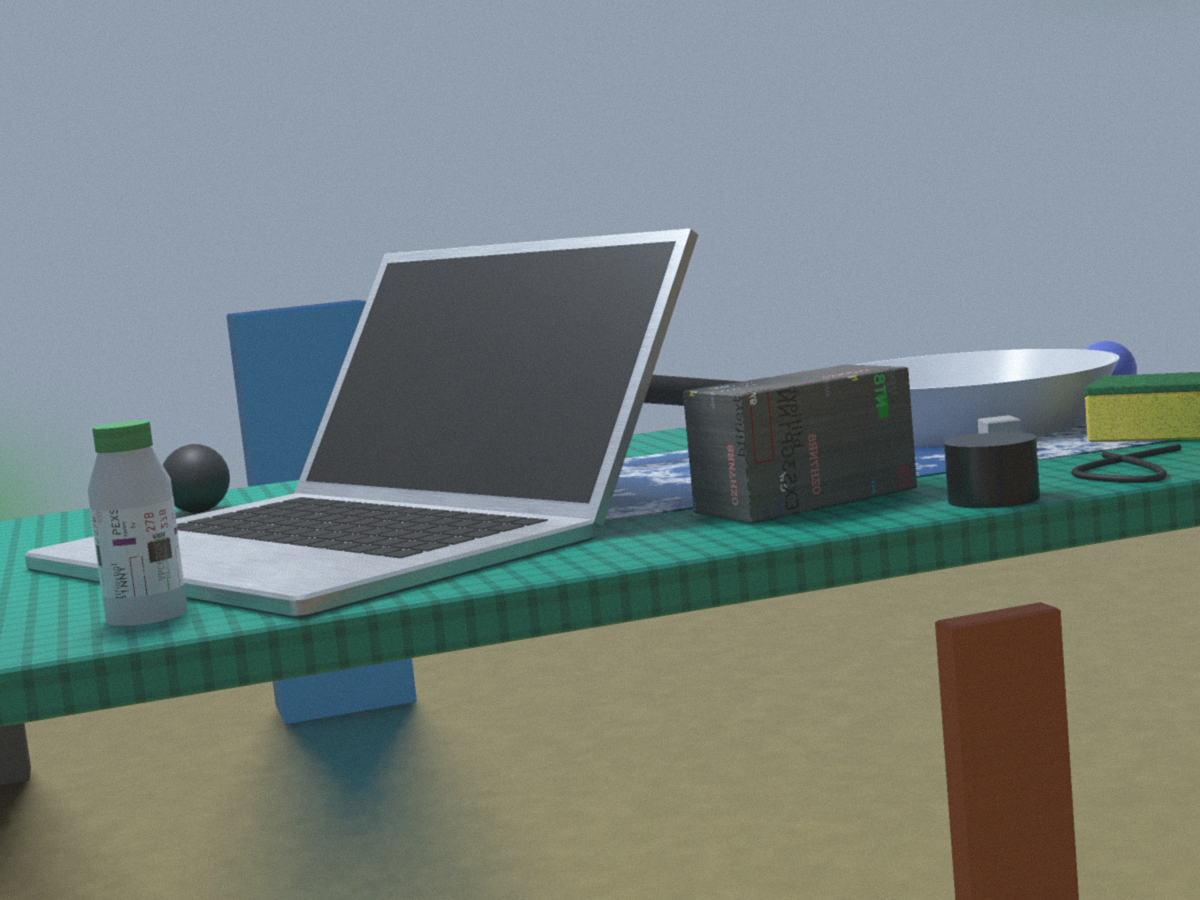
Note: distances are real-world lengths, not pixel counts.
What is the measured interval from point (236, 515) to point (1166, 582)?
3.936 meters

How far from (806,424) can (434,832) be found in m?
2.421

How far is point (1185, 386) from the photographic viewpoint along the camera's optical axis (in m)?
1.175

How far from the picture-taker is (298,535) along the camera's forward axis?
3.554 feet

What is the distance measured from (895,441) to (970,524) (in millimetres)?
103

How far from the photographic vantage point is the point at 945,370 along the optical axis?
4.773 feet

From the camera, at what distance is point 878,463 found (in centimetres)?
108.1

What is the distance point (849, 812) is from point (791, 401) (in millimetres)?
2294

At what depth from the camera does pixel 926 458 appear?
1212 millimetres

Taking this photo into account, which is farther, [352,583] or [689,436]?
[689,436]

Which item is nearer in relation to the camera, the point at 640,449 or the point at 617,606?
the point at 617,606

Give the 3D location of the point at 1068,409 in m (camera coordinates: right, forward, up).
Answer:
(0.338, 1.265, 0.029)

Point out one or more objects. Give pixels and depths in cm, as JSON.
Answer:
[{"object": "ball", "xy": [197, 477], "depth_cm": 127.7}, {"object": "box", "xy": [799, 441], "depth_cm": 104.9}]

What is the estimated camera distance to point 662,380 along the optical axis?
1.296m

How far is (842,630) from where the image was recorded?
452.4 cm

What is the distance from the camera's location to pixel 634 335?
1082 millimetres

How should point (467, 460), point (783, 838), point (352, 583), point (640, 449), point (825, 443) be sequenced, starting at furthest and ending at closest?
1. point (783, 838)
2. point (640, 449)
3. point (467, 460)
4. point (825, 443)
5. point (352, 583)

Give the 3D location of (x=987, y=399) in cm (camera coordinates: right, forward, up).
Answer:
(27.3, 123.5, 3.6)
